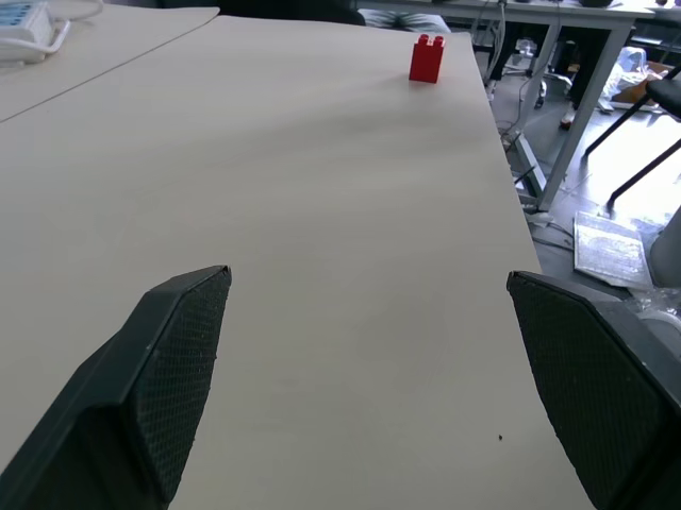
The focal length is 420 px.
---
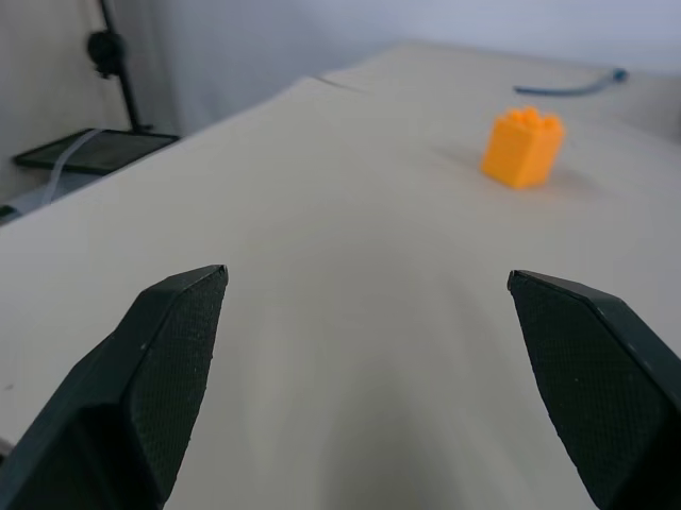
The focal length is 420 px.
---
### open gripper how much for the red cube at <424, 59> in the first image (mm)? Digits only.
35

